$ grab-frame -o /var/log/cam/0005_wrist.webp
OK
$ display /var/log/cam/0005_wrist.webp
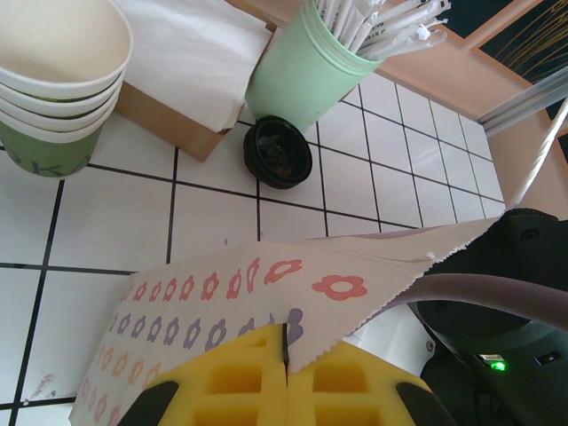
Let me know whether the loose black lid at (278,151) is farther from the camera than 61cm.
no
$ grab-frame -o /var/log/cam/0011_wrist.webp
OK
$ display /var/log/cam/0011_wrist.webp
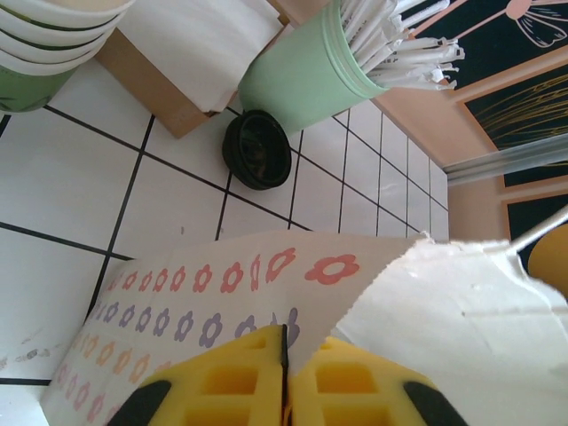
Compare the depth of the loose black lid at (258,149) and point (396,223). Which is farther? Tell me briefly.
The more distant is point (396,223).
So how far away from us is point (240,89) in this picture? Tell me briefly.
That's 42.7cm.
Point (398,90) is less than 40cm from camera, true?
no
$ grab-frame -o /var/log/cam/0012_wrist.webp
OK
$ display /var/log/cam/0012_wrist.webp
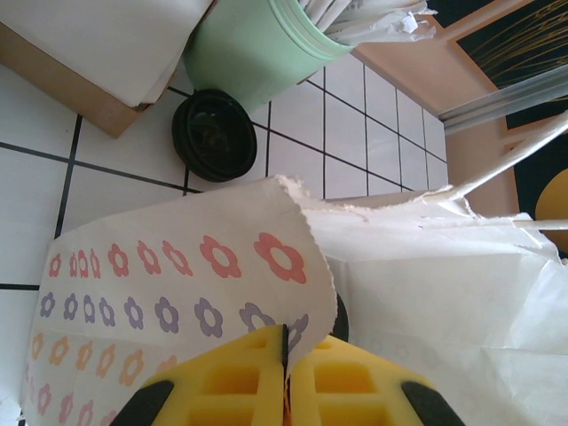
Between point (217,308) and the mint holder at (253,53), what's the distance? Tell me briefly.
Close to 26.5cm.
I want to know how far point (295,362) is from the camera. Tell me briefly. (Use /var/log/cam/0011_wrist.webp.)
I'd estimate 7.2cm.
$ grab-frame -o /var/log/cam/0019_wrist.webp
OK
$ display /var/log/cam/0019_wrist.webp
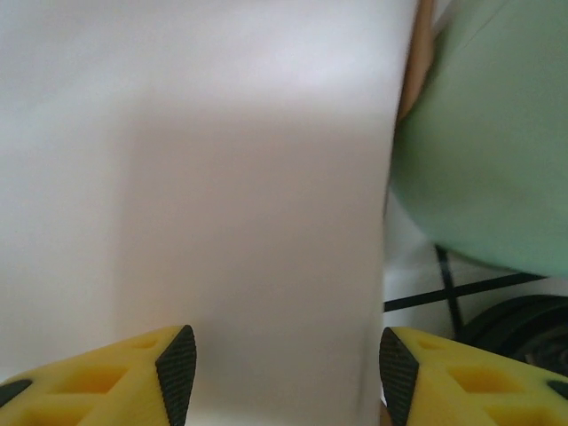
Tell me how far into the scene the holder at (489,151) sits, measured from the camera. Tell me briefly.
7.0cm or so.
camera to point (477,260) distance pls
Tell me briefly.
The camera is 12.5cm from point (477,260).
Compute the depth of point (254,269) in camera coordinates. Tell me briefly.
Depth: 9.5cm.
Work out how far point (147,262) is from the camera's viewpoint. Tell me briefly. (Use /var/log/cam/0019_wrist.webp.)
Its depth is about 9.5cm.
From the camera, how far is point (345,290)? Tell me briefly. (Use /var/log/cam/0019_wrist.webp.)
The depth is 9.4cm.
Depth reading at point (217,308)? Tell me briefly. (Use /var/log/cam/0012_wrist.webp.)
Roughly 10.3cm.
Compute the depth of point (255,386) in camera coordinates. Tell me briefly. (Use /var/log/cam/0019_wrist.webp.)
Depth: 9.1cm.
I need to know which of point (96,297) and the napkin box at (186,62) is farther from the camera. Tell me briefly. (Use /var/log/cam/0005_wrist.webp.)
The napkin box at (186,62) is further.
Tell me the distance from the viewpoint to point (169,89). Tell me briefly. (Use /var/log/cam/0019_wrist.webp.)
That's 9.8cm.
